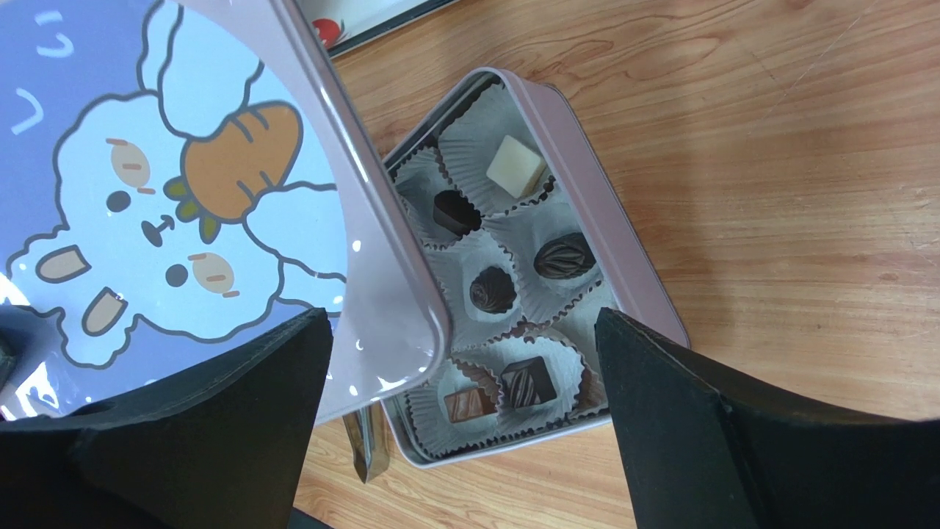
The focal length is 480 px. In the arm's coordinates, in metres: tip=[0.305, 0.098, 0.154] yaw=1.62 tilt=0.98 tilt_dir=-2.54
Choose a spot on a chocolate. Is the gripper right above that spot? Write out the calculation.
Chocolate: at (490, 289)
Going straight down, the gripper lands at: (462, 317)
Offset right in the picture ~ -0.073 m (measured parallel to the ground, though from here the point appears right of the landing spot)
Offset up in the picture ~ -0.011 m (measured parallel to the ground, though from here the point appears above the landing spot)
Picture right, in the arm's axes = (cos(yaw), sin(yaw)) = (cos(1.62), sin(1.62)) = (-0.049, 0.999)
Picture up, in the arm's axes = (-sin(yaw), cos(yaw)) = (-0.999, -0.049)
Move = offset right * picture right + offset up * picture up = -0.073 * (-0.049, 0.999) + (-0.011) * (-0.999, -0.049) = (0.015, -0.072) m
Goal = tip + move = (0.305, 0.098) + (0.015, -0.072) = (0.320, 0.026) m
Distance to move = sqrt(0.015**2 + (-0.072)**2) = 0.074 m
Lined up (within 0.02 m)? 0.074 >= 0.02, so no
